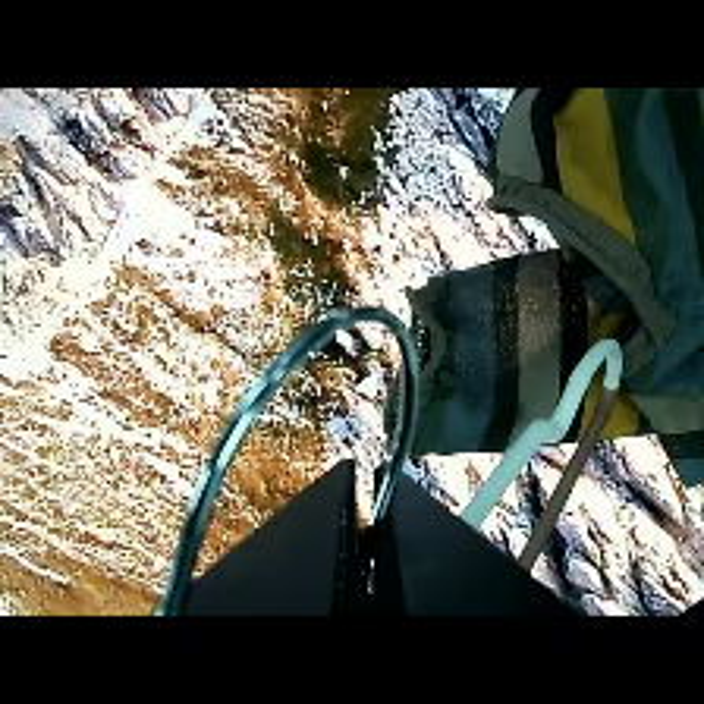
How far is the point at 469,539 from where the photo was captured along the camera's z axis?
12.5 centimetres

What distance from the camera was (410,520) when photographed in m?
0.140

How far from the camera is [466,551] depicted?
122mm

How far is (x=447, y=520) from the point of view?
13.5 centimetres

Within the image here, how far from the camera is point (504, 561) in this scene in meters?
0.118

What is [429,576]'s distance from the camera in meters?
0.125
